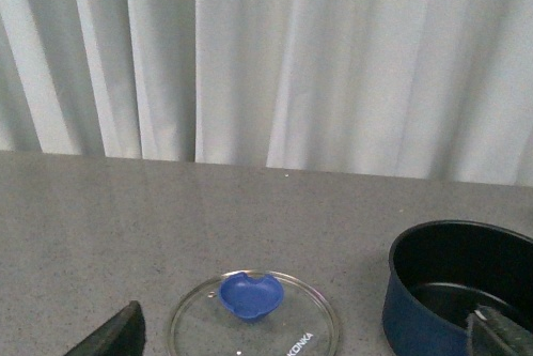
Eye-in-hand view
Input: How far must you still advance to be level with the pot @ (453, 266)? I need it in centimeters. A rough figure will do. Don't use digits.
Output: thirty centimetres
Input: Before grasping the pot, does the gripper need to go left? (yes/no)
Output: no
